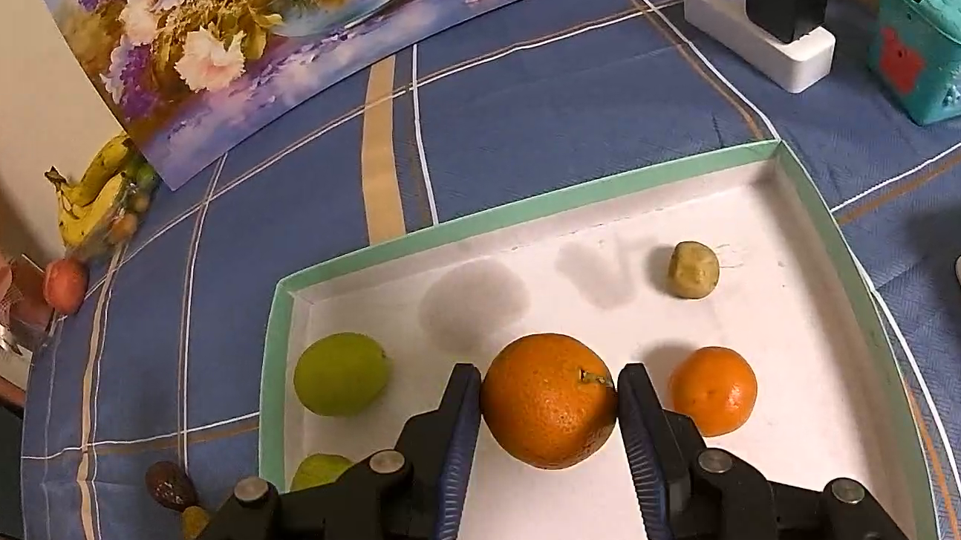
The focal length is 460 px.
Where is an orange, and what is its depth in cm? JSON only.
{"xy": [548, 394], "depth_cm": 11.0}
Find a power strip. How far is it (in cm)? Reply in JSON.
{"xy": [714, 1], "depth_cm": 26.5}
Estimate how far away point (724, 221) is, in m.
0.215
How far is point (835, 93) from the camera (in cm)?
23.7
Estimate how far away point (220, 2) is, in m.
0.283
